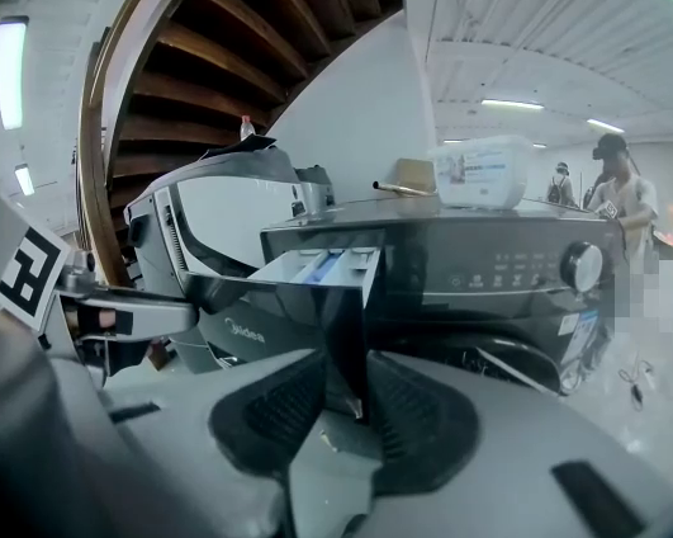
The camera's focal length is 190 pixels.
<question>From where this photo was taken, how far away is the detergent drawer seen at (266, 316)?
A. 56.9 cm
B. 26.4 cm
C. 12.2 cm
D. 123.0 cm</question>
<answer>C</answer>
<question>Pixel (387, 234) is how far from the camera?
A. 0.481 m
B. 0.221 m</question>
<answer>B</answer>
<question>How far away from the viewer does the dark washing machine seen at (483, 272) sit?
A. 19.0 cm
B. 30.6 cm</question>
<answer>A</answer>
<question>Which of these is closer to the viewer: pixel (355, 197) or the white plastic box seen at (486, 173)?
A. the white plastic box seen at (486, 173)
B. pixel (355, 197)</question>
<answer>A</answer>
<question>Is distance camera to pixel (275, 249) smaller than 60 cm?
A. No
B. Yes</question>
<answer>B</answer>
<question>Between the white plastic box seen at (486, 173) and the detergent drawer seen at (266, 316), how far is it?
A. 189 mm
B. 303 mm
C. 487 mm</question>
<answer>B</answer>
